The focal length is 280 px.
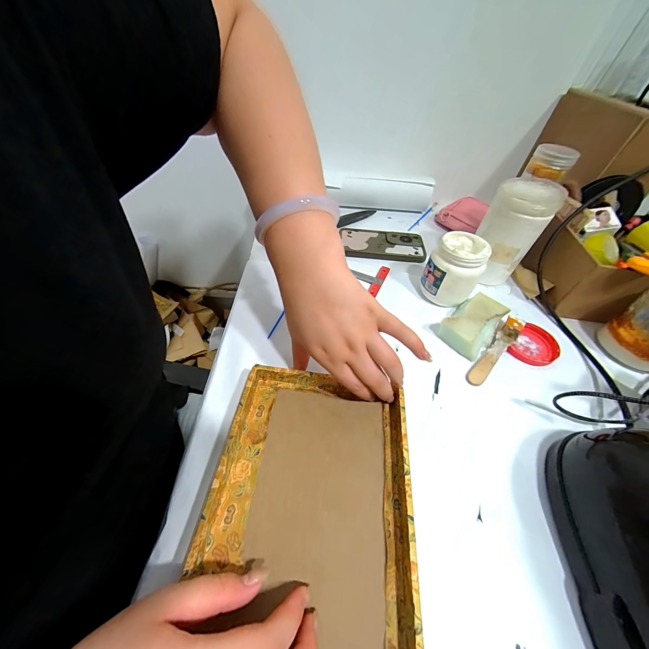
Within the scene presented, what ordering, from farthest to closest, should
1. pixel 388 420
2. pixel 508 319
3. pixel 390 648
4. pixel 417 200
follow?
1. pixel 417 200
2. pixel 508 319
3. pixel 388 420
4. pixel 390 648

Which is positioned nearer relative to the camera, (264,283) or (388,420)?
(388,420)

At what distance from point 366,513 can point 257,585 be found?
0.10 m

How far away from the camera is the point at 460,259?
37.5 centimetres

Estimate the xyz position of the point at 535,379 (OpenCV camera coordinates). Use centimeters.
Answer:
(27.0, 7.0, 35.5)

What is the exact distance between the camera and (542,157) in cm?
41.2

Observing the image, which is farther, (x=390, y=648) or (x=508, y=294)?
(x=508, y=294)

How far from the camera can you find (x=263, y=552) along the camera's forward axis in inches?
8.92

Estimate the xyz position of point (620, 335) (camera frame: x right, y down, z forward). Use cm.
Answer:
(40.5, 1.5, 37.8)

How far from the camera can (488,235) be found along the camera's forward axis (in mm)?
428

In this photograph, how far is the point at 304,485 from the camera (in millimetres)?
261

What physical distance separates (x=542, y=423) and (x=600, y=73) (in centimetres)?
62.7

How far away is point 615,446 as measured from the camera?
0.25 m

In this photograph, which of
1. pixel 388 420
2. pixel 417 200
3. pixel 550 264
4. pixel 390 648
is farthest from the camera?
pixel 417 200

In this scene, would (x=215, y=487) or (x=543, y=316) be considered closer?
(x=215, y=487)

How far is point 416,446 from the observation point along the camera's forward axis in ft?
0.97

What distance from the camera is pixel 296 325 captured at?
27.8cm

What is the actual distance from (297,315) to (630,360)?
460mm

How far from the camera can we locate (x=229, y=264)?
84.4cm

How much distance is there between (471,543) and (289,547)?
0.519 feet

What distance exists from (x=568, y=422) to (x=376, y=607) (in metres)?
0.28

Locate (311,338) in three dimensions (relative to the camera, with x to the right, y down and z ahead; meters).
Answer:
(-0.012, 0.013, 0.263)

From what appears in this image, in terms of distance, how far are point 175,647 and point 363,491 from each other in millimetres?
161
